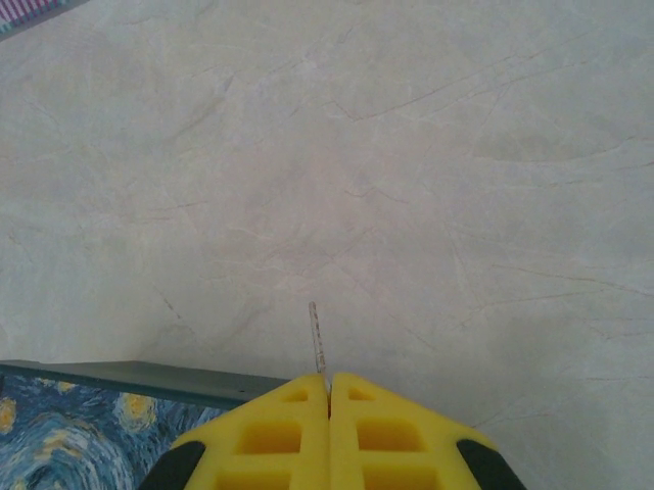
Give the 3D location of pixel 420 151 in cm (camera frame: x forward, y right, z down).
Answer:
(17.9, 4.4, -4.2)

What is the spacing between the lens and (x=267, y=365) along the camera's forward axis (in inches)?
7.47

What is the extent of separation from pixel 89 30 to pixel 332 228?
0.992ft

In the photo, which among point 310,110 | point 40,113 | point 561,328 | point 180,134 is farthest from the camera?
point 40,113

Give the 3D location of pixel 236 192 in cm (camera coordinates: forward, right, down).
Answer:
(22.2, -4.7, -3.0)

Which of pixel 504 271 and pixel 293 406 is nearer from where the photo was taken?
pixel 293 406

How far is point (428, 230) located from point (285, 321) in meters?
0.078

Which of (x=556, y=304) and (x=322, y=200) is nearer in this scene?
(x=556, y=304)

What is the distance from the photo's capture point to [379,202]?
0.599ft

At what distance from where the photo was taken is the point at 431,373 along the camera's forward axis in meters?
0.157

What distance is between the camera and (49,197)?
306 millimetres

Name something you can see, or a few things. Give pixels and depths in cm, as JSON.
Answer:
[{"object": "key", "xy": [318, 338], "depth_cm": 18.1}]

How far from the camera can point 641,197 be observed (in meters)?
0.139

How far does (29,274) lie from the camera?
0.295m

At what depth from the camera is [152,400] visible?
0.136 m

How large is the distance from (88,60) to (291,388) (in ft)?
1.161

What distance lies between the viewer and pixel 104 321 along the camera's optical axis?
248mm

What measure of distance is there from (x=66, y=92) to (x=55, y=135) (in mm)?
38
